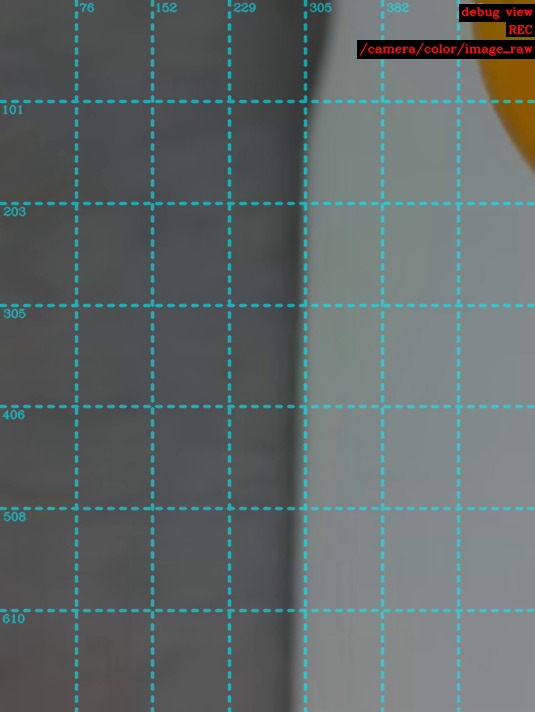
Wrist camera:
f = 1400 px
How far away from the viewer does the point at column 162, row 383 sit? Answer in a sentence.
The point at column 162, row 383 sits about 52.1 cm away.

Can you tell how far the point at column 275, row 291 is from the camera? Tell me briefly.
Roughly 53.7 cm from the viewpoint.

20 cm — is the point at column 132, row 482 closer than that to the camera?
nope

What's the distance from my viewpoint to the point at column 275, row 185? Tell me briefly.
Roughly 53.7 cm from the viewpoint.

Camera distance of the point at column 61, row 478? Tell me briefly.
About 50.7 cm from the camera.

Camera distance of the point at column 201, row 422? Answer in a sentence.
I'd say 52.7 cm.

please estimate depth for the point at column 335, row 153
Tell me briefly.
Roughly 51.4 cm.

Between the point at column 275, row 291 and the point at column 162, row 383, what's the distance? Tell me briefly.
Approximately 5.7 cm.

